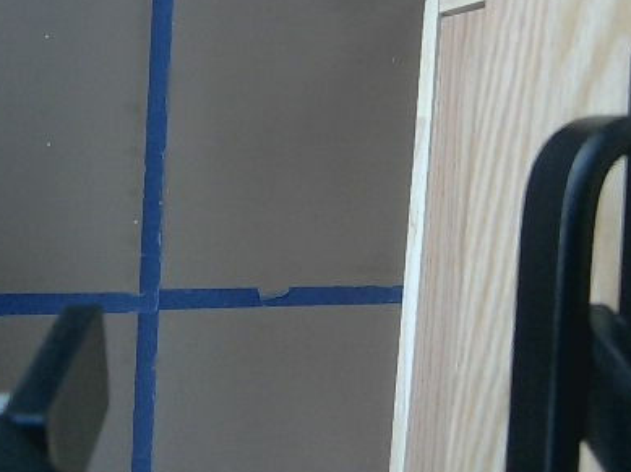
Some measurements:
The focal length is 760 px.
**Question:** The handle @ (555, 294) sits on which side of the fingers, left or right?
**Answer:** Right

